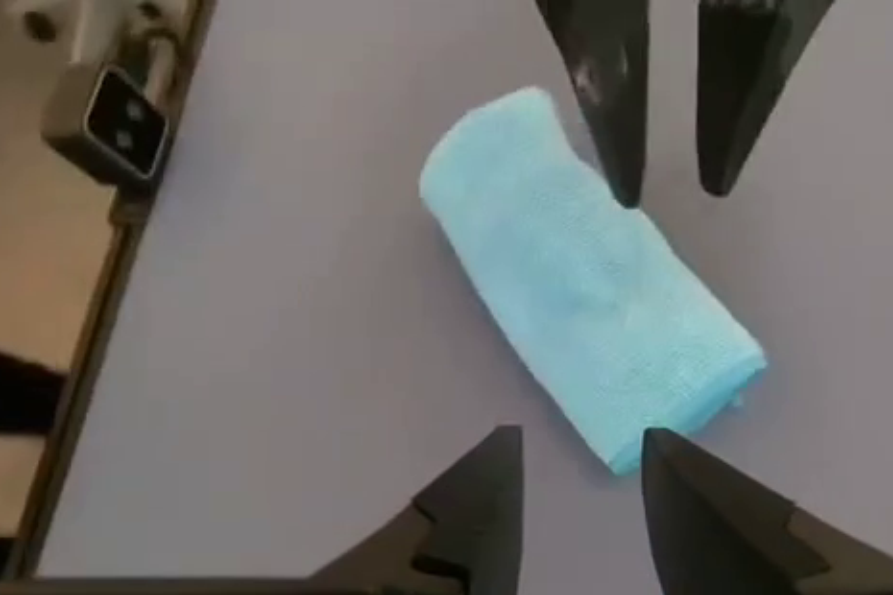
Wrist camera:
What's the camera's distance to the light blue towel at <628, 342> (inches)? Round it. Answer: Looks like 9 in.
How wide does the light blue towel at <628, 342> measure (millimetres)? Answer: That'd be about 74 mm.
